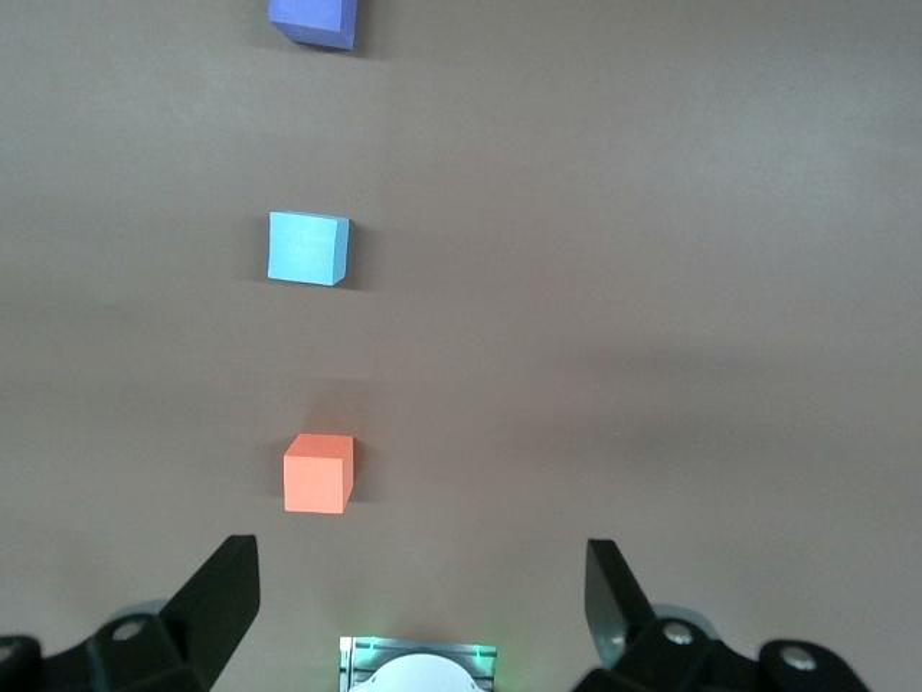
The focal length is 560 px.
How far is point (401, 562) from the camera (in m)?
0.666
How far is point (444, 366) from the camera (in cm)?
60.2
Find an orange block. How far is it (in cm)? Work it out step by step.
Position in the image: (320, 475)
Edge pixels: (316, 512), (319, 434)
Size in the image = √((319 - 316)² + (512 - 434)²) = 78 px
Real size ≈ 8.3 cm
Distance from the camera = focal length · real size / size in the image = 560 · 8.3 / 78 = 59.6 cm
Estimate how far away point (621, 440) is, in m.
0.628
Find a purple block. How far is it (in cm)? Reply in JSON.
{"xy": [314, 22], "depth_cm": 45.9}
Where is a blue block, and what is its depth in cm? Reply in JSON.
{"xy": [309, 250], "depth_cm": 50.9}
